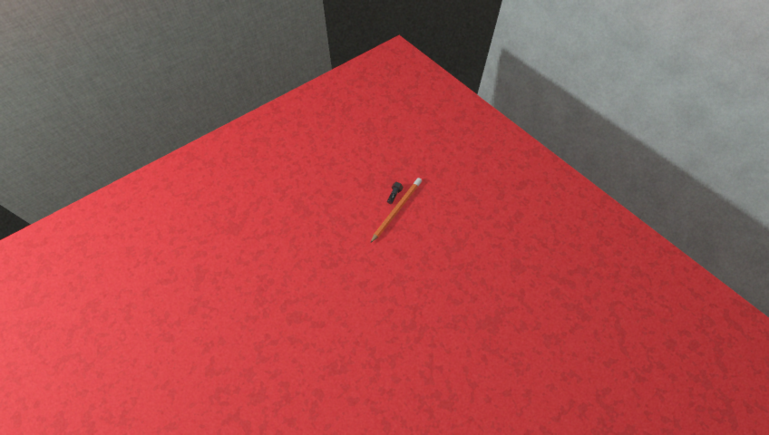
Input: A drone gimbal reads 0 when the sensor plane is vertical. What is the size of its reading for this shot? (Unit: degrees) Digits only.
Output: 60
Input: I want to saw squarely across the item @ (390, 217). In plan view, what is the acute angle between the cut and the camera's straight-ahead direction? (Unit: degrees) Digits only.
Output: 56
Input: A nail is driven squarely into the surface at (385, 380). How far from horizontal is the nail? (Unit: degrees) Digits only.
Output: 90
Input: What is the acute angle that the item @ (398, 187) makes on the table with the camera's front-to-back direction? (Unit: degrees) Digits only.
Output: 23
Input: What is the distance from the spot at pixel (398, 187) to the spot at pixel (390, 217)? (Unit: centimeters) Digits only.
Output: 4
